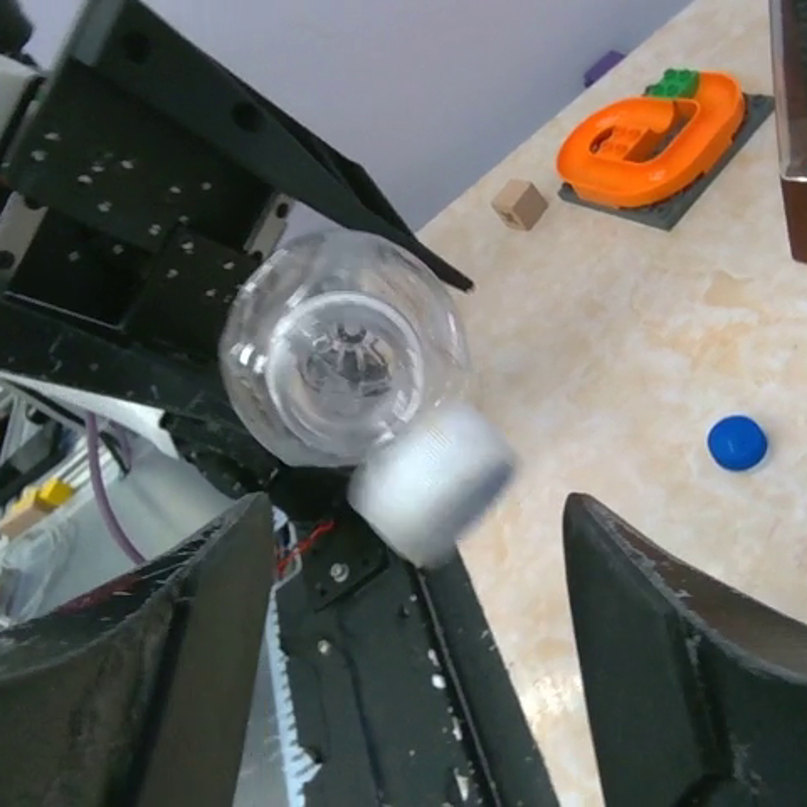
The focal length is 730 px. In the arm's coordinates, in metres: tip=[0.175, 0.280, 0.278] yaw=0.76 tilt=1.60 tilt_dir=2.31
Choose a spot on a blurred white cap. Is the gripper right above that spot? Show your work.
Blurred white cap: pixel (432, 485)
Going straight down, the gripper lands at: (760, 797)
Error right in the image: about -0.006 m
Error up in the image: about 0.018 m
Image right, in the arm's axes = (cos(yaw), sin(yaw)) = (cos(0.76), sin(0.76)) = (0.725, 0.689)
Image up, in the arm's axes = (-sin(yaw), cos(yaw)) = (-0.689, 0.725)
Move = error right * image right + error up * image up = -0.006 * (0.725, 0.689) + 0.018 * (-0.689, 0.725) = (-0.017, 0.009) m
New position = tip + move = (0.175, 0.280) + (-0.017, 0.009) = (0.158, 0.289) m
Distance to move = sqrt((-0.017)^2 + 0.009^2) = 0.019 m
Lined up (within 0.02 m)? 0.019 < 0.02, so yes
